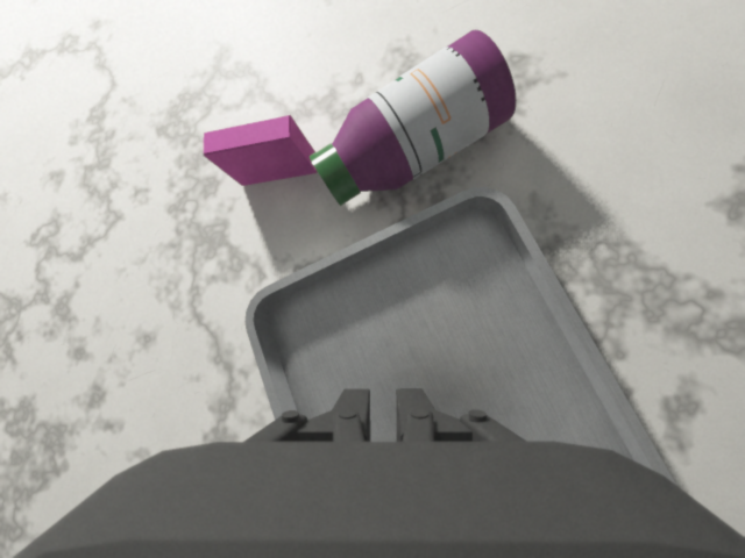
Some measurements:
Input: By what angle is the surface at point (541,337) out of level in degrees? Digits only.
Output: 0
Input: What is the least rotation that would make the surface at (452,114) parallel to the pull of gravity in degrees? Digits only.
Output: 46
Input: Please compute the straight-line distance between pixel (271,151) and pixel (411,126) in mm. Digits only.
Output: 77
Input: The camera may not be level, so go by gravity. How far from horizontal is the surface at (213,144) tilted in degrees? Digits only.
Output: 1
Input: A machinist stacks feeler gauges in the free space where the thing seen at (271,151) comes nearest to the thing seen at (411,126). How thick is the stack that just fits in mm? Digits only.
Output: 8
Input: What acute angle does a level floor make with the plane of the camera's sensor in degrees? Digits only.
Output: 16
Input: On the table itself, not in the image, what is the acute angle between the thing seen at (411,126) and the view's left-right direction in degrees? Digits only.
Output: 29
